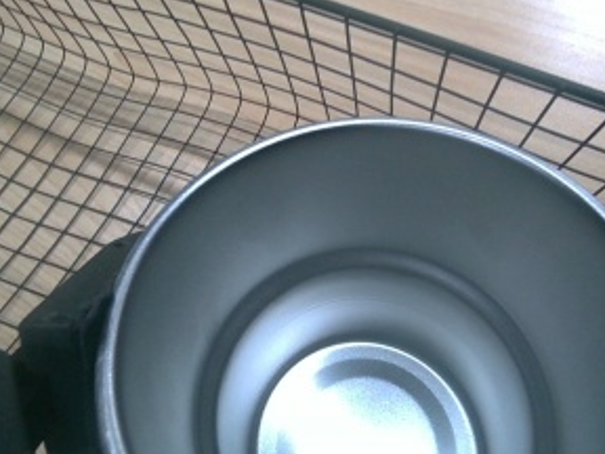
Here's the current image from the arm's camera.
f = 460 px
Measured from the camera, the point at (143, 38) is 22 cm away.
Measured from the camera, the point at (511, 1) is 21 cm away.
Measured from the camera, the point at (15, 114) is 21 cm away.
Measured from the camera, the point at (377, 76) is 20 cm away.
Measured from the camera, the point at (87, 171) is 19 cm away.
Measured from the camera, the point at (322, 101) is 20 cm away.
